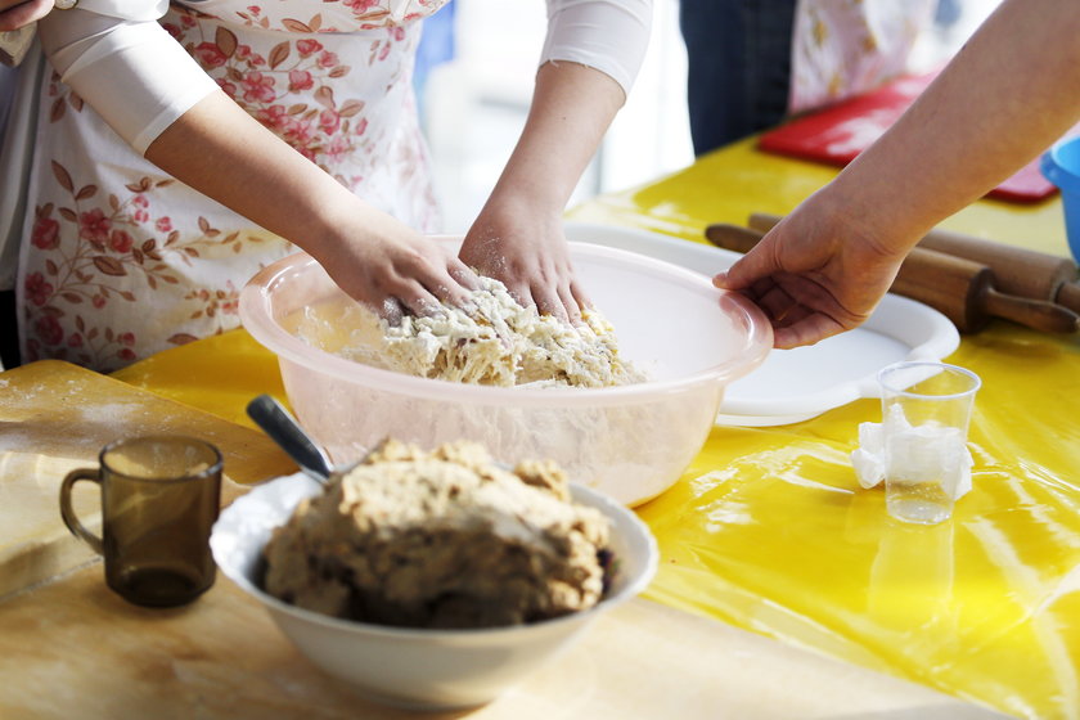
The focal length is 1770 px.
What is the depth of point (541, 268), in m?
1.18
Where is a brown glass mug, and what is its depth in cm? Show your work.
Position in the image: (153, 517)
Opposite edges: (148, 436), (158, 606)
Span in pixels = sqrt((158 - 148)^2 + (606 - 436)^2) = 170 px
Actual span: about 8.8 cm
Depth = focal length * actual span / span in pixels = 1770 * 8.8 / 170 = 91.6 cm
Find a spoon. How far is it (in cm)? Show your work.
Position in the image: (289, 437)
Opposite edges: (253, 399), (328, 480)
Span in pixels = sqrt((328 - 253)^2 + (480 - 399)^2) = 110 px
Actual span: about 5.6 cm
Depth = focal length * actual span / span in pixels = 1770 * 5.6 / 110 = 90.1 cm
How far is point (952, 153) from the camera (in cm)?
110.2
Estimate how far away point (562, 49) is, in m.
1.30
